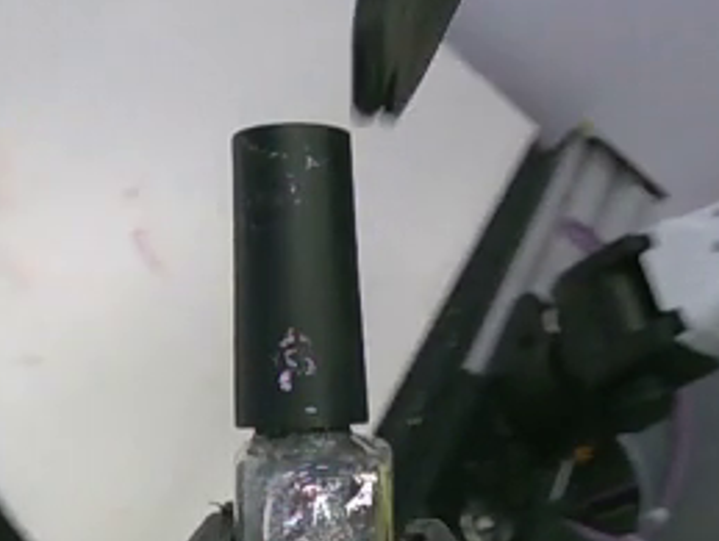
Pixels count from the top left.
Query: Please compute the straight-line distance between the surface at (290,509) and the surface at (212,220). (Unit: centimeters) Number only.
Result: 51.1
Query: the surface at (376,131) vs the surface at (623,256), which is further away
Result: surface at (376,131)
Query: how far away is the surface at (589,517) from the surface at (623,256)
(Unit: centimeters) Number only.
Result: 18.2
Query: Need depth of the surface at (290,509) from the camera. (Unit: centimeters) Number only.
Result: 11.5
